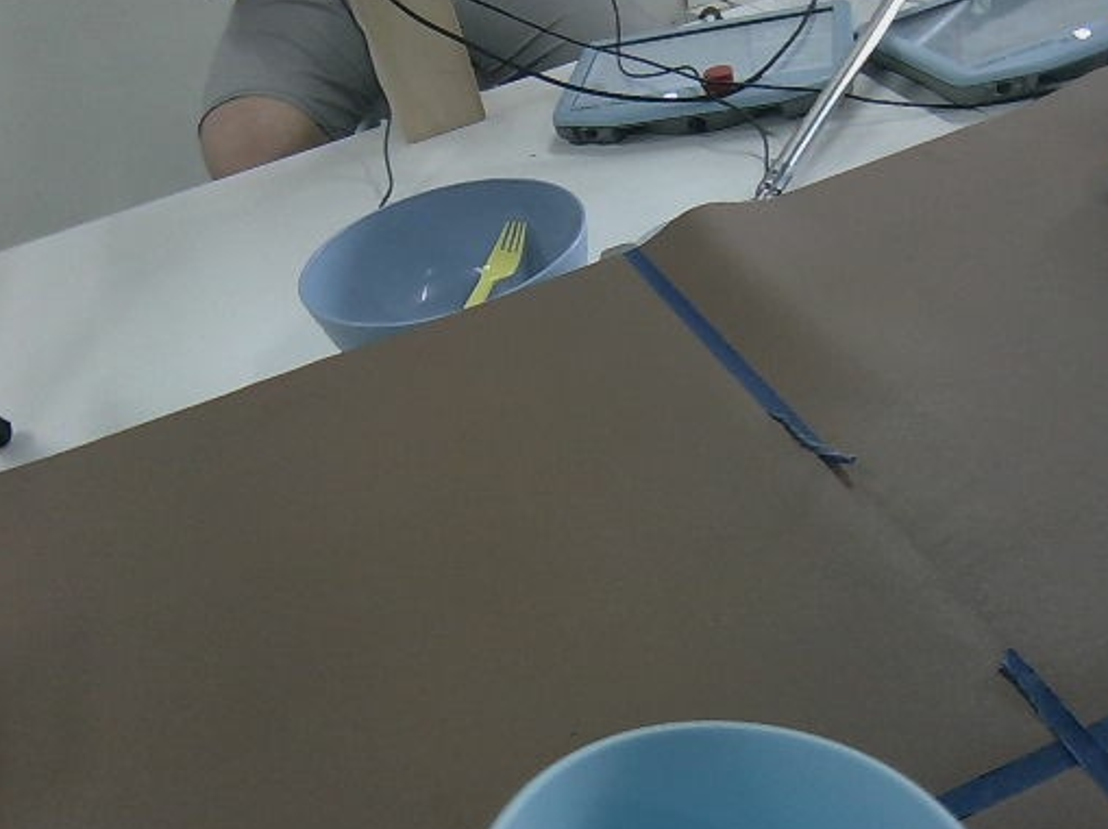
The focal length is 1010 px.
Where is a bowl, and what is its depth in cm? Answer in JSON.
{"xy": [401, 268], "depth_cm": 73.3}
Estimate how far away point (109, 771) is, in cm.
37.8
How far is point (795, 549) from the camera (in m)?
0.397
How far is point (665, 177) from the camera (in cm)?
90.7
